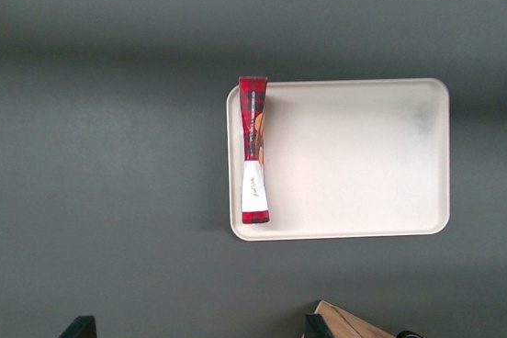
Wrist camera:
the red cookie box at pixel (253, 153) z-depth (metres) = 0.50
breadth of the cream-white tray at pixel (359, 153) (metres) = 0.26
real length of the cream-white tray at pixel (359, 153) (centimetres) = 38
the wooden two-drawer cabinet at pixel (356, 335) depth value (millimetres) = 468
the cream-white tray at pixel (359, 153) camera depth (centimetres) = 61
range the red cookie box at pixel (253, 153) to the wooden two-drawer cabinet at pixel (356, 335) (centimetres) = 28
